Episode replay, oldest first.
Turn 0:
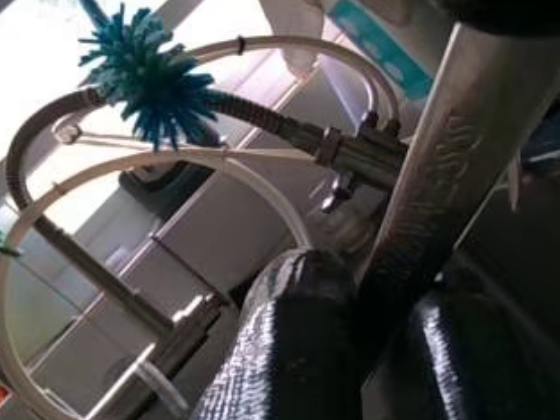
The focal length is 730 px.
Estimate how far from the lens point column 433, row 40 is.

51.4 centimetres

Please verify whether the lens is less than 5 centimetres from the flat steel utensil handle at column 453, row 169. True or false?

false

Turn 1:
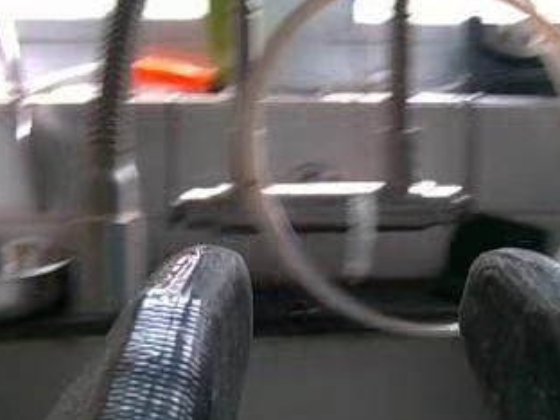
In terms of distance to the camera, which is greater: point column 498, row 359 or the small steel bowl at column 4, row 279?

the small steel bowl at column 4, row 279

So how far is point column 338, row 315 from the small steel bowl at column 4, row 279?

20.7 centimetres

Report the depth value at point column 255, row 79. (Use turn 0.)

65.5 centimetres

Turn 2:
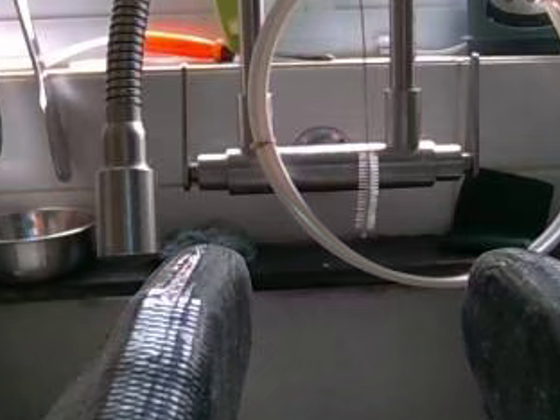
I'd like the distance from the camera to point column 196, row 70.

48.2 centimetres

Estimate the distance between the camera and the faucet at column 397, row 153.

46.6 centimetres

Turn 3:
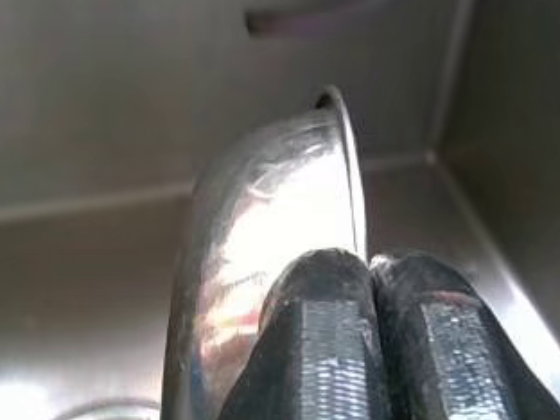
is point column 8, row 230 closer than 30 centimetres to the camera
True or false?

false

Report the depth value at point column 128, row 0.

40.2 centimetres

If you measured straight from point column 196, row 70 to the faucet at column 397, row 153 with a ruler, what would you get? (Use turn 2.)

14.5 centimetres

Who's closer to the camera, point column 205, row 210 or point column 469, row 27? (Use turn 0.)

point column 469, row 27

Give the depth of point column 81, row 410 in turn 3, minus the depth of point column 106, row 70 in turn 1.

11.5 centimetres

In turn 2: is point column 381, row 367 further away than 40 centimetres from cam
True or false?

true

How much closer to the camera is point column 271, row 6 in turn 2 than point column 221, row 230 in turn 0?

12.3 centimetres

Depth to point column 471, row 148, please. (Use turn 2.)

47.7 centimetres

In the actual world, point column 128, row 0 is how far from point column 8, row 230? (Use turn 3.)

17.5 centimetres

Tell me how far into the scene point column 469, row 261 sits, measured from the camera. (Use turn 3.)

46.3 centimetres

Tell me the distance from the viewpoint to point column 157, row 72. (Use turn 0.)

41.7 centimetres

